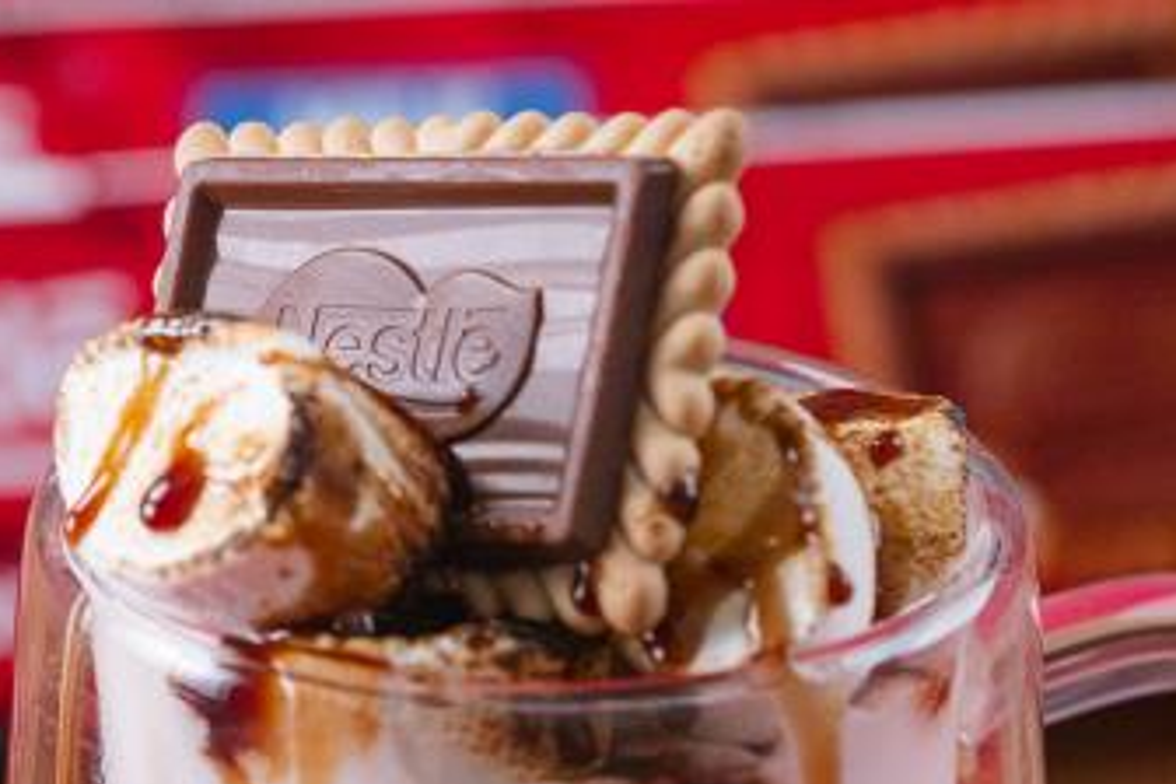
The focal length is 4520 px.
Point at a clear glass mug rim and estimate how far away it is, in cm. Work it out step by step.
Pixel: (813, 663)
Edge pixels: (92, 600), (1023, 551)
Size in pixels = sqrt((1023 - 92)^2 + (600 - 551)^2) = 932 px
Actual size: about 7.8 cm
Depth = focal length * actual size / size in pixels = 4520 * 7.8 / 932 = 37.8 cm
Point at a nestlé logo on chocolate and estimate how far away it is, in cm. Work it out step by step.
Pixel: (414, 334)
Edge pixels: (278, 285), (526, 372)
Size in pixels = sqrt((526 - 278)^2 + (372 - 285)^2) = 263 px
Actual size: about 2.2 cm
Depth = focal length * actual size / size in pixels = 4520 * 2.2 / 263 = 37.8 cm
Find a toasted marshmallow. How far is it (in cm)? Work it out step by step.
Pixel: (243, 474)
Edge pixels: (57, 411), (435, 540)
Size in pixels = sqrt((435 - 57)^2 + (540 - 411)^2) = 399 px
Actual size: about 3.2 cm
Depth = focal length * actual size / size in pixels = 4520 * 3.2 / 399 = 36.3 cm
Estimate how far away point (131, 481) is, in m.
0.37
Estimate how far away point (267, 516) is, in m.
0.36
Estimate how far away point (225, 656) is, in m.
0.36
